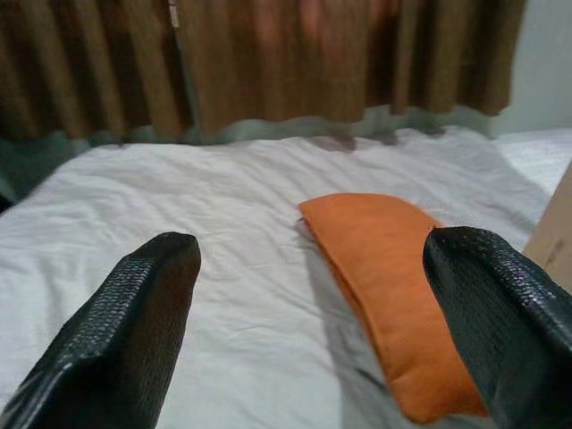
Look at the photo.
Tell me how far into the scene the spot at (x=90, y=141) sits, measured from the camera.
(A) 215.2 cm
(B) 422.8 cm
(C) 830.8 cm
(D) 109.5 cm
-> D
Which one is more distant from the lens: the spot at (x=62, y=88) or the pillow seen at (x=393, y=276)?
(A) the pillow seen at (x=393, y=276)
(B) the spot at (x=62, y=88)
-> B
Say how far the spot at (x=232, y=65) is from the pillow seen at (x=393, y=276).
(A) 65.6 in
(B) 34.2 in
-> B
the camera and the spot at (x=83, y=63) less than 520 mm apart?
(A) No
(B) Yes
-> A
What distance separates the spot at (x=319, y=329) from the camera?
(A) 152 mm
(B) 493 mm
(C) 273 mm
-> B
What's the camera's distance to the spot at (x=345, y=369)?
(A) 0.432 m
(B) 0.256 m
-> A
